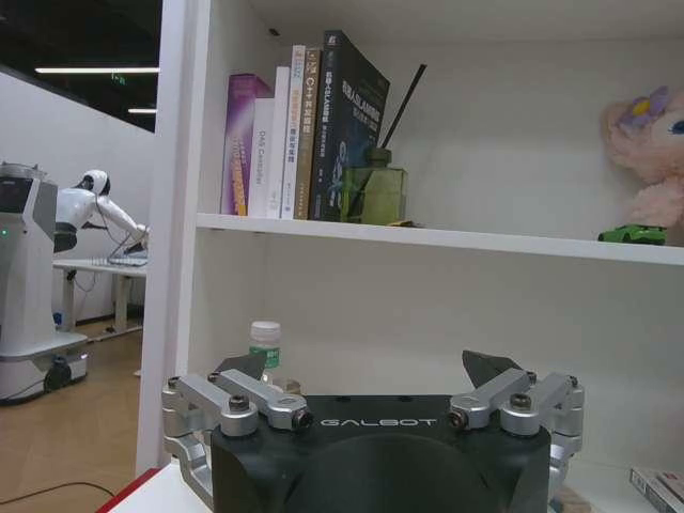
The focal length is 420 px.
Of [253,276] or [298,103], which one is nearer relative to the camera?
[298,103]

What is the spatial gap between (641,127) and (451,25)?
0.32 metres

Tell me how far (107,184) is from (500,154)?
116.49 inches

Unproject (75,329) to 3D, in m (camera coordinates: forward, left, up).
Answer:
(3.812, 2.427, -0.628)

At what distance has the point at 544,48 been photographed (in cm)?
66.8

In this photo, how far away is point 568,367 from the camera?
0.68 metres

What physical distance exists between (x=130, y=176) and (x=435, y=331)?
4.59 metres

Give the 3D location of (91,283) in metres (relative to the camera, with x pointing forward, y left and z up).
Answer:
(3.897, 2.330, -0.213)

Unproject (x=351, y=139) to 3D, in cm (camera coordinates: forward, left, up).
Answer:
(62.6, -1.4, 18.1)

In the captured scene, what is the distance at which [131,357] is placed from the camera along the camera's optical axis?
325.3cm

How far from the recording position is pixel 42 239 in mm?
2394

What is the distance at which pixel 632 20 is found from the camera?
593 mm

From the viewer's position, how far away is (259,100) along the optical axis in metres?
0.59

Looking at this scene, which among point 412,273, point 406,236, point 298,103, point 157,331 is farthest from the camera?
point 157,331

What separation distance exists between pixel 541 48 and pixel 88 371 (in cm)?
324.1

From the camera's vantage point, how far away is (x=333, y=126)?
1.861 ft

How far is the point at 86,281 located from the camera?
3.84m

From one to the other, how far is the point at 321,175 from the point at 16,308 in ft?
8.20

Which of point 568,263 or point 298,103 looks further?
point 568,263

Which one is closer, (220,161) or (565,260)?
(220,161)

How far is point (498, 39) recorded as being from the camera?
2.212 ft

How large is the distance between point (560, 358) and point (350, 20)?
0.64 meters

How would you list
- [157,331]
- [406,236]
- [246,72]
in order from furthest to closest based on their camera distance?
1. [157,331]
2. [246,72]
3. [406,236]
